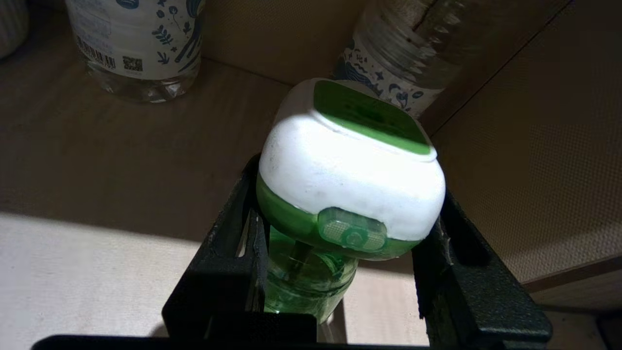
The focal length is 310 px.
is the surface at (167, 177) closer than 40 centimetres to the camera
=> yes
Tell me the distance from the camera to the surface at (347, 171). In cm, please. Roughly is fine. Say it as you would aloud.
=> seven centimetres
Let me know the depth of the surface at (100, 331). In cm, please. Roughly is fine. Say it as you would aloud.
=> thirteen centimetres
I'd like to know which is nearer the camera: the surface at (44, 272) or the surface at (543, 169).
=> the surface at (44, 272)
What's the spatial distance between the surface at (44, 272) and the surface at (543, 169)? In cm, please. Roughly is fine. Say it as you would aloud.
=> twenty-four centimetres
What's the camera depth reading for the surface at (420, 23)? In cm, please. Roughly is fine. Say it as you would aloud.
=> sixteen centimetres
Any idea how far the surface at (105, 39) is from the surface at (167, 177)? In cm, please. Roughly is fine. Say it as you would aloud.
=> eight centimetres
depth from camera for the surface at (105, 39)
In cm, please. Roughly is fine. Say it as you would aloud.
=> sixteen centimetres
